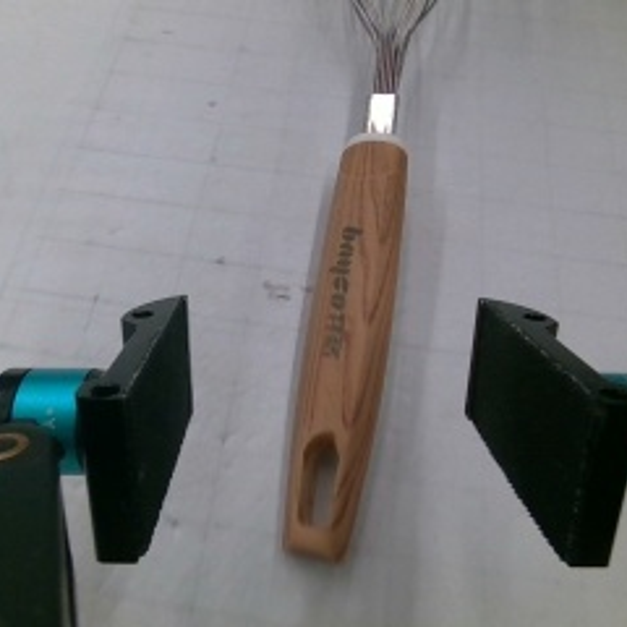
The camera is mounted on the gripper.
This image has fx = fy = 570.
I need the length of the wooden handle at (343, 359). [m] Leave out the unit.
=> 0.118
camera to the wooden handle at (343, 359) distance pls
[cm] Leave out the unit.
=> 14.8
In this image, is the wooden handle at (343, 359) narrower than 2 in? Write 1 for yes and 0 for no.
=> 1
